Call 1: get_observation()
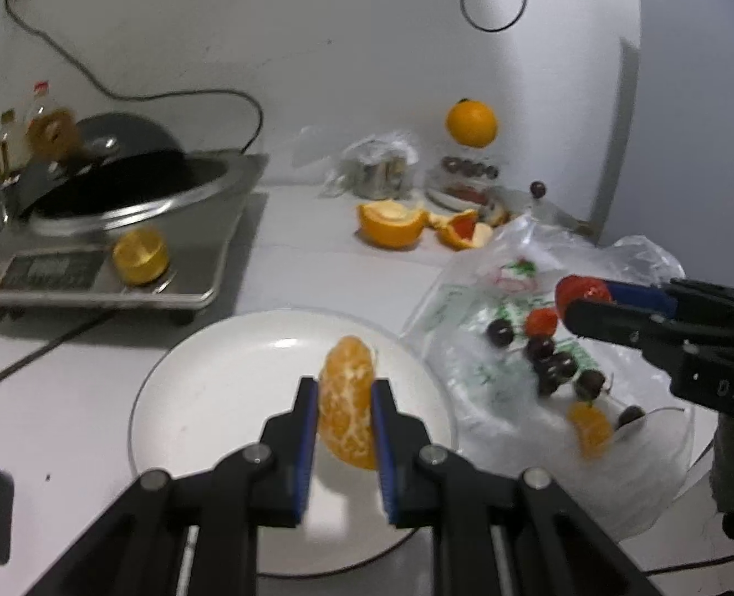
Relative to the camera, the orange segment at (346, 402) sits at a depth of 11.3 centimetres.
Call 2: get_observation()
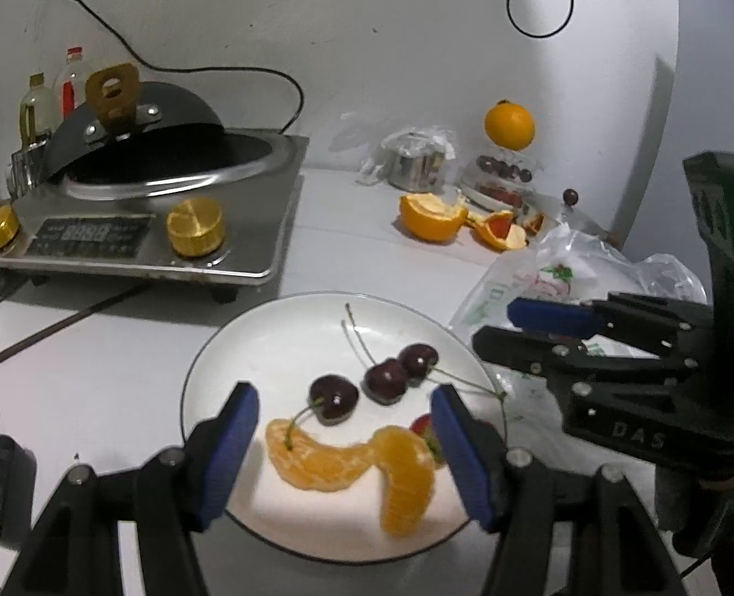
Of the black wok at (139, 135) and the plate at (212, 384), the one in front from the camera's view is the plate.
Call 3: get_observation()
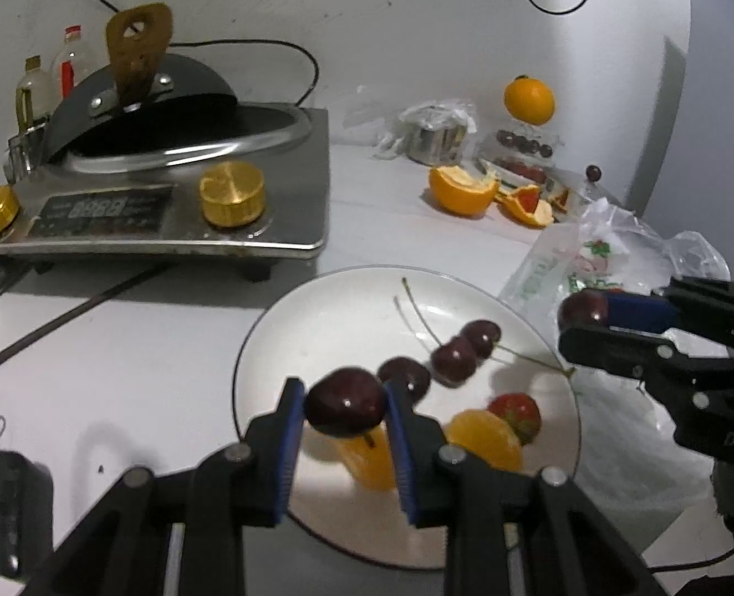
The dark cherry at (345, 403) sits 10.3 centimetres from the camera.
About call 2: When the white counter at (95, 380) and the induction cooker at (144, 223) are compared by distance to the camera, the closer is the white counter.
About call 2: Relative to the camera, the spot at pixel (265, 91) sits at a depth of 52.6 centimetres.
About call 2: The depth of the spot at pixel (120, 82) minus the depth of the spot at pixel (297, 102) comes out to -43.7 centimetres.
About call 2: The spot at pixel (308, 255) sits 35.8 centimetres from the camera.
